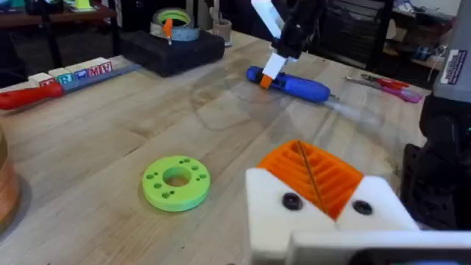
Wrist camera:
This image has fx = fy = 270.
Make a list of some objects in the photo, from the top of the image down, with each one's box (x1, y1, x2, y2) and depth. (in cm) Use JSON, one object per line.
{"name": "tape roll", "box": [150, 8, 199, 41], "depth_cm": 66.7}
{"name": "brown cup", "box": [213, 19, 232, 47], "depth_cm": 83.8}
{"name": "black case", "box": [121, 30, 224, 77], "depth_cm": 60.8}
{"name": "blue electric screwdriver", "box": [247, 66, 333, 103], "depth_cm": 61.1}
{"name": "green plastic disc", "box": [142, 156, 210, 212], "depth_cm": 36.7}

